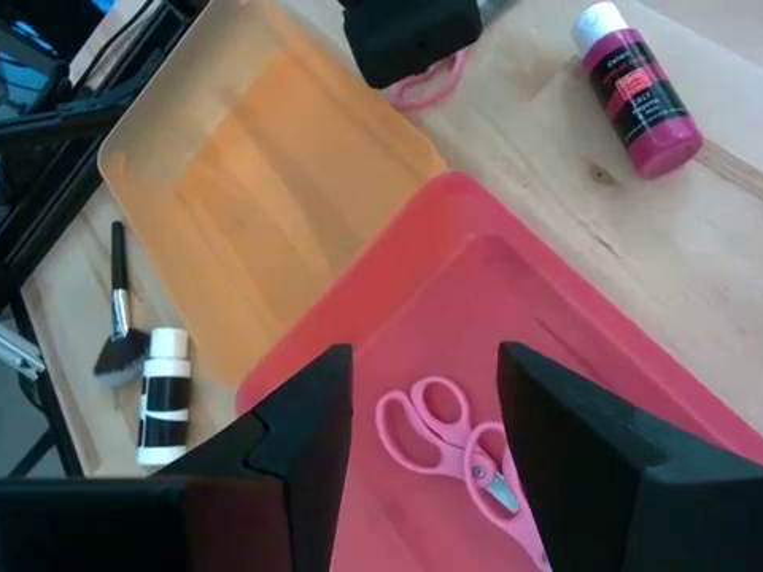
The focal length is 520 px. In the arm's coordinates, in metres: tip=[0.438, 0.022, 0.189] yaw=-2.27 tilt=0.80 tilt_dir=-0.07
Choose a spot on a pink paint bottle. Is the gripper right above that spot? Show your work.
Pink paint bottle: at (646, 110)
Spot straight below the gripper: (598, 400)
Error right in the image ≈ 0.042 m
Error up in the image ≈ 0.141 m
Image right, in the arm's axes = (cos(yaw), sin(yaw)) = (cos(-2.27), sin(-2.27)) = (-0.644, -0.765)
Image up, in the arm's axes = (-sin(yaw), cos(yaw)) = (0.765, -0.644)
Move = error right * image right + error up * image up = 0.042 * (-0.644, -0.765) + 0.141 * (0.765, -0.644) = (0.081, -0.123) m
Target = tip + move = (0.438, 0.022) + (0.081, -0.123) = (0.519, -0.101) m
Distance to move = sqrt(0.081^2 + (-0.123)^2) = 0.147 m
Lined up (within 0.02 m)? 0.147 >= 0.02, so no
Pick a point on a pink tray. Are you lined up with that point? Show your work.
Pink tray: at (458, 285)
Spot straight below the gripper: (598, 400)
Error right in the image ≈ -0.072 m
Error up in the image ≈ 0.070 m
Image right, in the arm's axes = (cos(yaw), sin(yaw)) = (cos(-2.27), sin(-2.27)) = (-0.644, -0.765)
Image up, in the arm's axes = (-sin(yaw), cos(yaw)) = (0.765, -0.644)
Move = error right * image right + error up * image up = -0.072 * (-0.644, -0.765) + 0.070 * (0.765, -0.644) = (0.100, 0.010) m
Target = tip + move = (0.438, 0.022) + (0.100, 0.010) = (0.538, 0.032) m
Distance to move = sqrt(0.100^2 + 0.010^2) = 0.100 m
Lined up (within 0.02 m)? 0.100 >= 0.02, so no
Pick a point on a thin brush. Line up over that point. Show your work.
Thin brush: at (126, 348)
Spot straight below the gripper: (598, 400)
Error right in the image ≈ -0.361 m
Error up in the image ≈ 0.048 m
Image right, in the arm's axes = (cos(yaw), sin(yaw)) = (cos(-2.27), sin(-2.27)) = (-0.644, -0.765)
Image up, in the arm's axes = (-sin(yaw), cos(yaw)) = (0.765, -0.644)
Move = error right * image right + error up * image up = -0.361 * (-0.644, -0.765) + 0.048 * (0.765, -0.644) = (0.269, 0.245) m
Target = tip + move = (0.438, 0.022) + (0.269, 0.245) = (0.707, 0.267) m
Distance to move = sqrt(0.269^2 + 0.245^2) = 0.364 m
Lined up already (within 0.02 m)? 0.364 >= 0.02, so no
